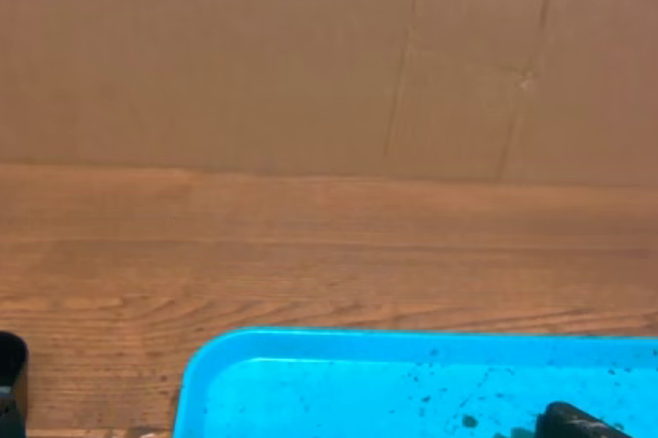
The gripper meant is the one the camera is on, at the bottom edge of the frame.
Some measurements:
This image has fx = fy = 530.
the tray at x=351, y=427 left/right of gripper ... Right.
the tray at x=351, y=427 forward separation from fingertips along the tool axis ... 15 cm.
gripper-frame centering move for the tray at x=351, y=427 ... Right: 4 cm, then down: 16 cm.
